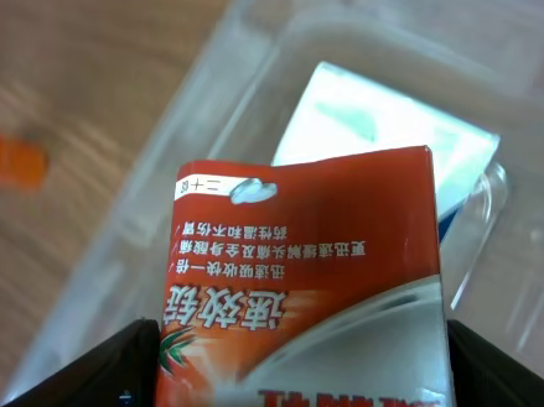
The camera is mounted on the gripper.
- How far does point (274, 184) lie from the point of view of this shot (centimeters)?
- About 10.4 centimeters
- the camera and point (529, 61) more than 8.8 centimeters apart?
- Yes
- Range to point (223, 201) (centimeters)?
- About 10.3 centimeters
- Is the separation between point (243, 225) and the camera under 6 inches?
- Yes
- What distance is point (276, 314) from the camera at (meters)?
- About 0.088 meters
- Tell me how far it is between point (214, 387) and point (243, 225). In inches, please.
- About 1.4 inches
